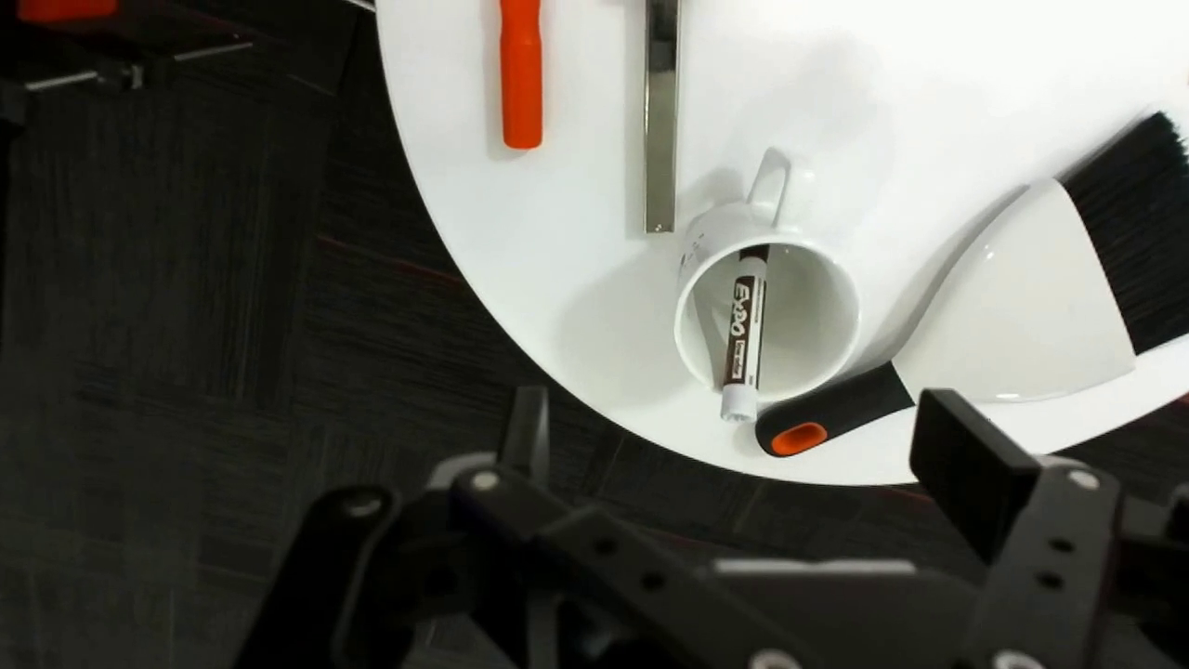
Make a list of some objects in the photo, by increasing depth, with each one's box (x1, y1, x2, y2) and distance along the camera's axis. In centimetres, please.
- dry erase marker: [721, 245, 768, 423]; 33.6 cm
- orange handle tool: [500, 0, 542, 150]; 34.1 cm
- white mug: [673, 149, 860, 401]; 38.0 cm
- black bristle brush: [755, 112, 1189, 457]; 38.8 cm

